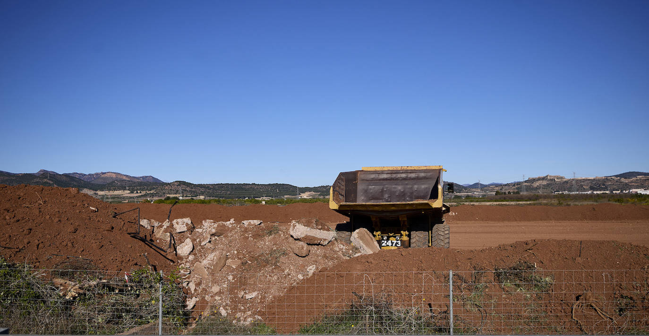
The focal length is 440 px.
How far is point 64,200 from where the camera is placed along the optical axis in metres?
11.4

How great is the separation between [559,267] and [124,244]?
917cm

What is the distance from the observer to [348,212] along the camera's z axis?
1210cm

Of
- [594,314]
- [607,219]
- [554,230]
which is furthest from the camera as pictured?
[607,219]

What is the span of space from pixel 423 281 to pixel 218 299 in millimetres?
4581

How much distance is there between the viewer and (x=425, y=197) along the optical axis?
11250 mm

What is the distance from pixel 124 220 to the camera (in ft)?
40.2

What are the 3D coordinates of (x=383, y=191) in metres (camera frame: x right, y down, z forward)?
(1.56, 0.63, 11.59)

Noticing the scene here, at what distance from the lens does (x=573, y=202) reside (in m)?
43.6

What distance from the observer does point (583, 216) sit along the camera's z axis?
31.9 meters

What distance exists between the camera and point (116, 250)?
9.51 metres

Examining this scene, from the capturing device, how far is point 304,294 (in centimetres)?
838

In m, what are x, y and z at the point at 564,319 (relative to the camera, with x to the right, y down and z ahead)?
(3.52, 2.22, 6.39)

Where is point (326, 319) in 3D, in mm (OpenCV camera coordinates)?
(26, 2355, 6797)

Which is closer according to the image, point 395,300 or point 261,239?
point 395,300

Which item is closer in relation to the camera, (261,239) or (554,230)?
(261,239)

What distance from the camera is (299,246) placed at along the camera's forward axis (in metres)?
11.2

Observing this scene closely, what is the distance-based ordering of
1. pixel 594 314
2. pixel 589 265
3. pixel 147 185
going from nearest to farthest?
pixel 594 314, pixel 589 265, pixel 147 185

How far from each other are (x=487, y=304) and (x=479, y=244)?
14.2 metres

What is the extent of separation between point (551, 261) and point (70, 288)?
336 inches

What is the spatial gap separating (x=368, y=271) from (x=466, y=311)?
2184 millimetres

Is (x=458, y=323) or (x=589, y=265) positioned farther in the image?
(x=589, y=265)

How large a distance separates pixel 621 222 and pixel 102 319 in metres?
32.4
